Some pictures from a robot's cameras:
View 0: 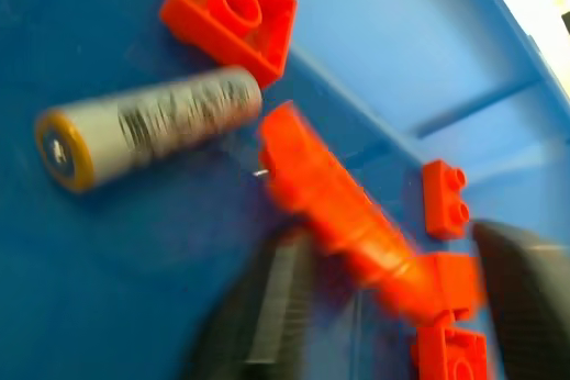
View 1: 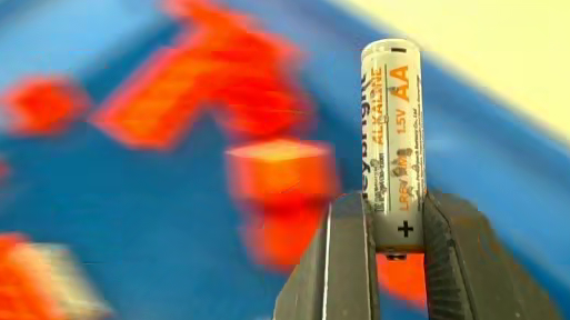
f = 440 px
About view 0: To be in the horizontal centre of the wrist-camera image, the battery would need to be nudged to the right.
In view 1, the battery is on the right.
